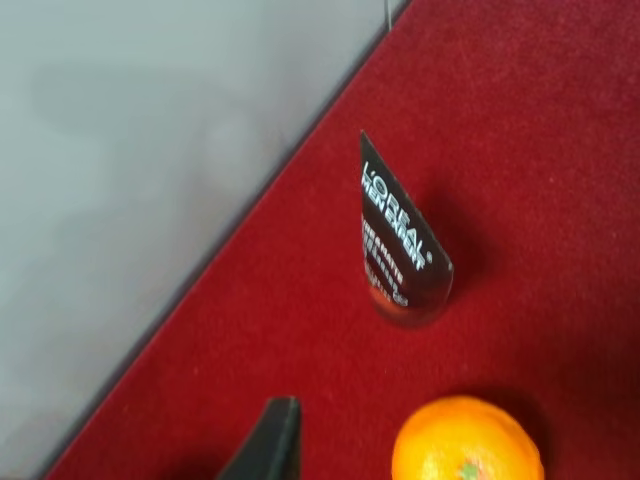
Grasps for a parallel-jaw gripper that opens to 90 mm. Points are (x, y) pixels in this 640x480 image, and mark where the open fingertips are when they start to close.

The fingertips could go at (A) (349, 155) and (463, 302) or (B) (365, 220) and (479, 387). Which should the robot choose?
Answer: A

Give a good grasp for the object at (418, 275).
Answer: [[349, 156], [453, 305]]

